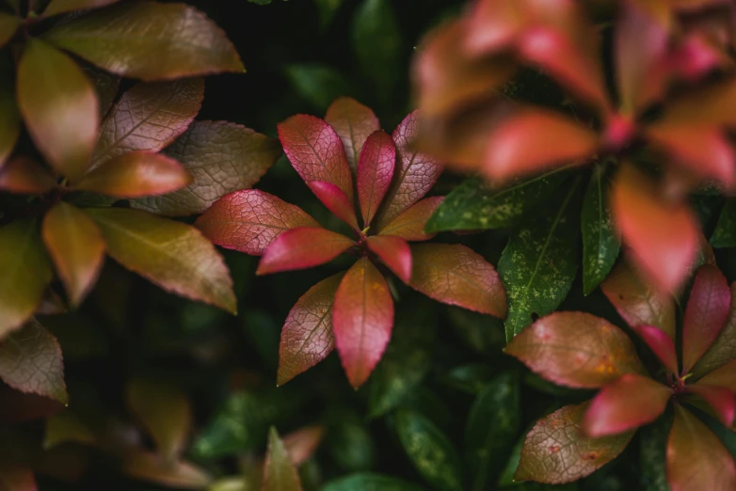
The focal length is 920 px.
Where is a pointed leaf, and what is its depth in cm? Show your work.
Location: (168, 255)
Edges: (87, 210), (233, 294)
Span in the image = √((233 - 87)² + (294 - 210)²) = 168 px
Physical span ≈ 6.1 cm
Distance from the camera = focal length × physical span / span in the image = 920 × 6.1 / 168 = 33.4 cm
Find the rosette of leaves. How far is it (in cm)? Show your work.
Location: (371, 242)
Edges: (300, 115), (388, 340)
Span in the image = √((388 - 300)² + (340 - 115)²) = 242 px
Physical span ≈ 9.2 cm
Distance from the camera = focal length × physical span / span in the image = 920 × 9.2 / 242 = 35.0 cm
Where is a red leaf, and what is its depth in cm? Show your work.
Location: (575, 350)
Edges: (509, 342), (641, 363)
Span in the image = √((641 - 509)² + (363 - 342)²) = 134 px
Physical span ≈ 4.9 cm
Distance from the camera = focal length × physical span / span in the image = 920 × 4.9 / 134 = 33.6 cm
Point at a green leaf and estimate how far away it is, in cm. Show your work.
Location: (541, 263)
Edges: (509, 339), (579, 179)
Span in the image = √((579 - 509)² + (339 - 179)²) = 175 px
Physical span ≈ 6.8 cm
Distance from the camera = focal length × physical span / span in the image = 920 × 6.8 / 175 = 35.7 cm
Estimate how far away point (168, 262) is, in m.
0.330
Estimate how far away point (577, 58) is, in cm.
28.6
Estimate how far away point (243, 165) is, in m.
0.366
